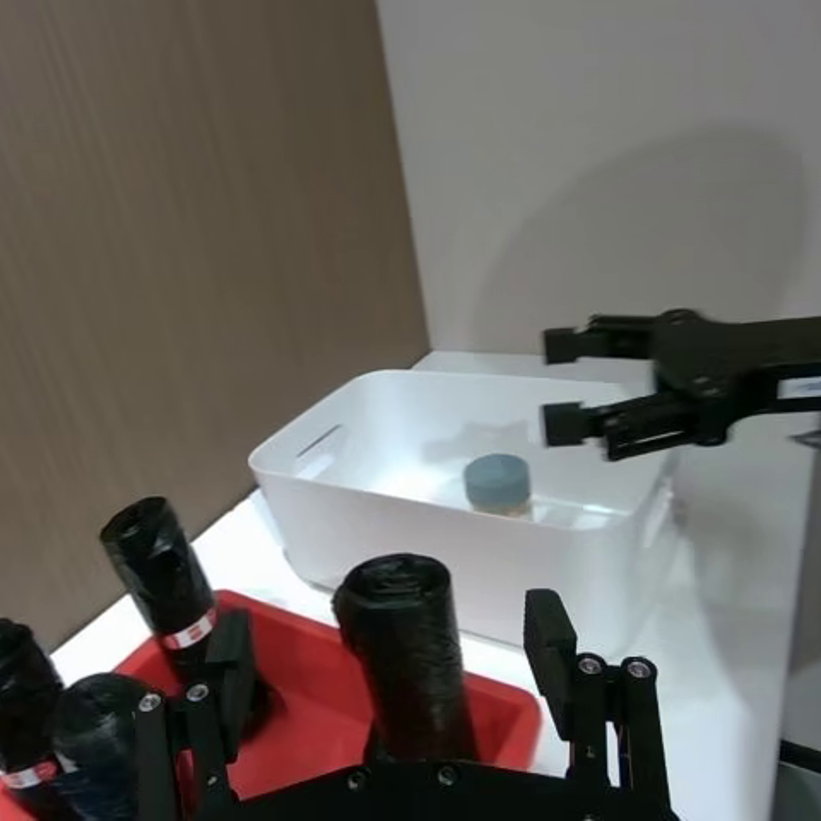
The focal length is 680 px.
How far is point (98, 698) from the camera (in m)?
0.249
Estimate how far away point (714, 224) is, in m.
0.745
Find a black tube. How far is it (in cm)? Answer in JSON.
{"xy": [394, 602], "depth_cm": 27.9}
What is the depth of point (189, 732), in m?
0.148
